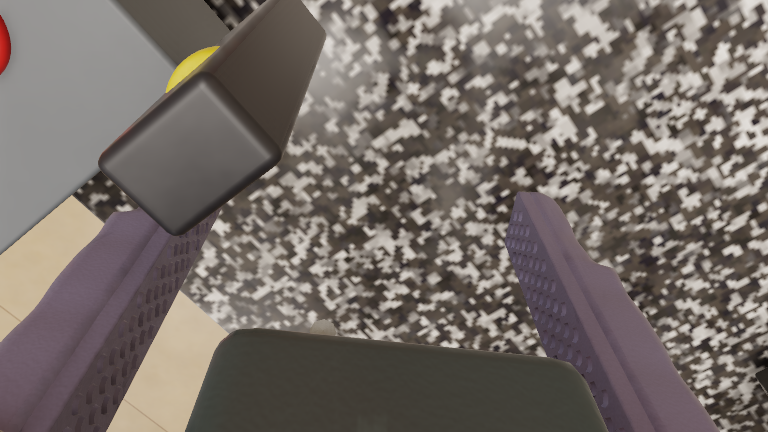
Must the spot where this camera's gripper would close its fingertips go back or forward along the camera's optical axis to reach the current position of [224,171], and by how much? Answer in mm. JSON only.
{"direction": "back", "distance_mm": 86}

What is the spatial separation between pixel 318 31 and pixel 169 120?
0.237 feet

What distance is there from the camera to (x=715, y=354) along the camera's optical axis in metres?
0.326

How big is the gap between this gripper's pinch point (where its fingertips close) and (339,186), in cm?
11.1

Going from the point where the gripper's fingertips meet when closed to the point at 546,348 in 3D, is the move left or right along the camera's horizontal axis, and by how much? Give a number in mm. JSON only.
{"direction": "right", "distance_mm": 40}

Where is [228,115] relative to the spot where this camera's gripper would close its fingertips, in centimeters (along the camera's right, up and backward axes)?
(-1.6, 0.9, 9.0)

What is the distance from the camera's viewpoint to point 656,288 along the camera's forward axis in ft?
1.002

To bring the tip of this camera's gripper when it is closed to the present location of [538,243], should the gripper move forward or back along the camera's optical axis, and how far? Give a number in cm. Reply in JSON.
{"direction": "back", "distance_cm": 2.4}

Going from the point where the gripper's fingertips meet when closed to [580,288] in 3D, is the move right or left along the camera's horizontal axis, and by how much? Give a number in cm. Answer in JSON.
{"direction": "right", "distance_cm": 4.5}

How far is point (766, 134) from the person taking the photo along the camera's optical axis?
266 millimetres

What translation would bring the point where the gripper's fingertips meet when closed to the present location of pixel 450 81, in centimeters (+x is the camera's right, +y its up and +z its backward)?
(3.2, 5.2, -8.6)

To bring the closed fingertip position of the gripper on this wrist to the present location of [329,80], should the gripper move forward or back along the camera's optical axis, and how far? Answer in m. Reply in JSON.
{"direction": "forward", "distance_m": 0.085}

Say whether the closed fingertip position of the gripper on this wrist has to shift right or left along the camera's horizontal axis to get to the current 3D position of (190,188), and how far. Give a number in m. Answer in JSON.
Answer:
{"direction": "left", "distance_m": 0.022}

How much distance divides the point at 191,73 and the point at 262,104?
12 mm

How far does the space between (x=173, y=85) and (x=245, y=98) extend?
0.074 ft

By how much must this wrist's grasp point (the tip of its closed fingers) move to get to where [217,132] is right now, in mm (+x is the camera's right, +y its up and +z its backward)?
(-18, 7, 89)

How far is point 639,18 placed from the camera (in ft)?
0.795

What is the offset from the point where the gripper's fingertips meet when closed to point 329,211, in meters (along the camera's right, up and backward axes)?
(-0.021, -0.002, -0.115)

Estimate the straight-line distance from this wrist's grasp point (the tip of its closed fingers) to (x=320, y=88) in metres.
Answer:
0.103

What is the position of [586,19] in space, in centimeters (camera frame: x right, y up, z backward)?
(8.1, 7.9, -24.2)
